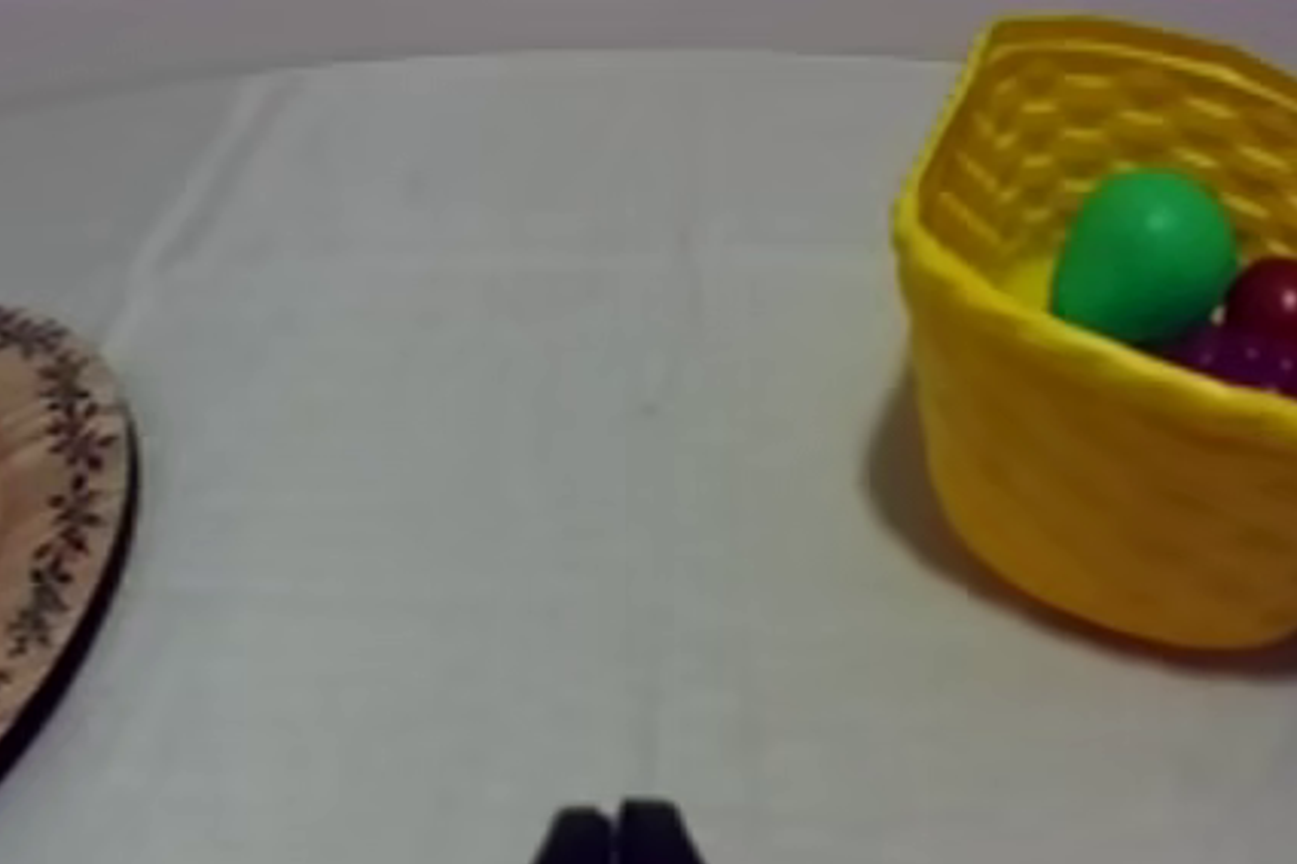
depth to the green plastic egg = 38.1 cm
